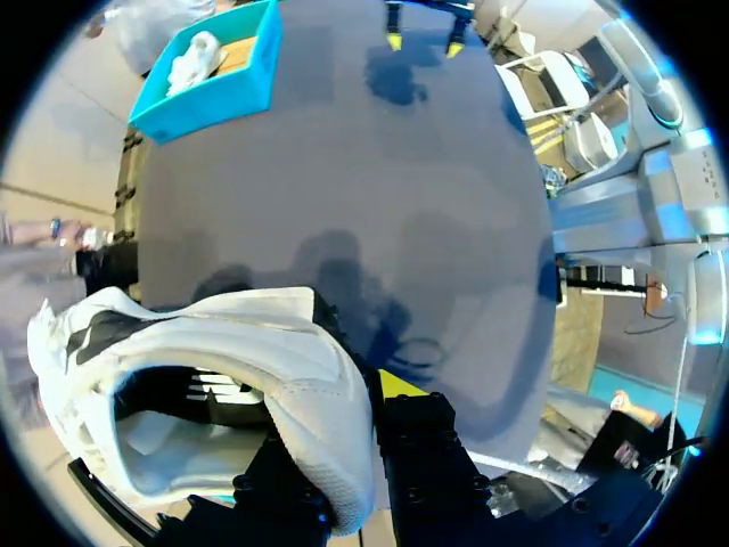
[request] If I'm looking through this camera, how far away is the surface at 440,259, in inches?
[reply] 16.7in.
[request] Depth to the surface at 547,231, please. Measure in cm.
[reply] 44.8cm.
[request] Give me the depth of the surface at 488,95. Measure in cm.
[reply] 43.2cm.
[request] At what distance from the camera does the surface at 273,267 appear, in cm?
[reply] 39.7cm.
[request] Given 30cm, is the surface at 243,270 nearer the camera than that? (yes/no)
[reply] No.
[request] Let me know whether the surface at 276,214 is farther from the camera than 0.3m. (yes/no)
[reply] Yes.
